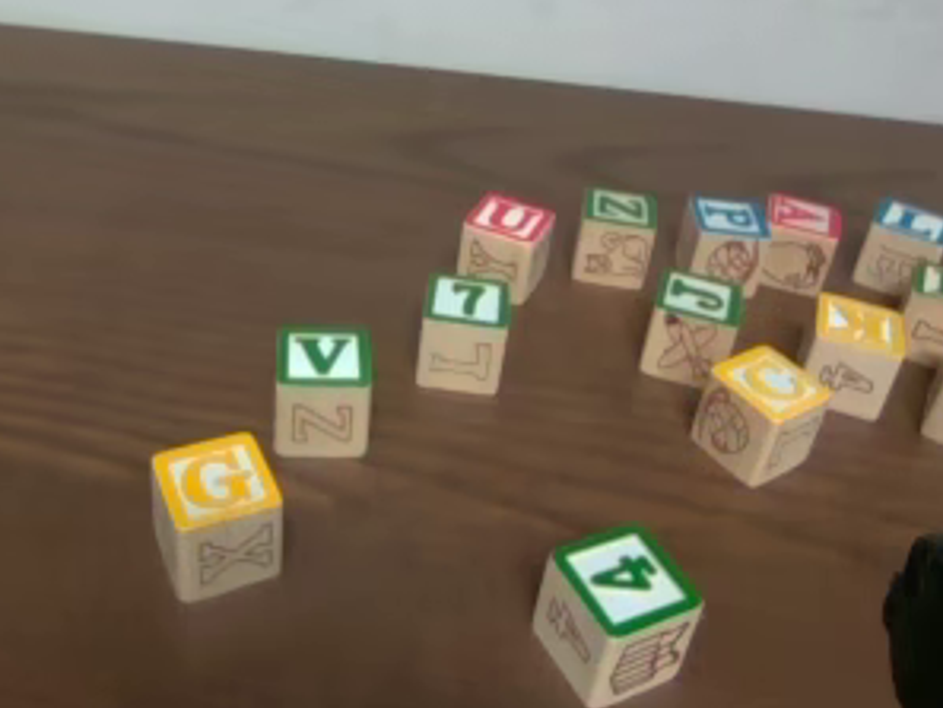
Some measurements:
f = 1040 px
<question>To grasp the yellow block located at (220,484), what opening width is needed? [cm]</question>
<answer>~3.0 cm.</answer>
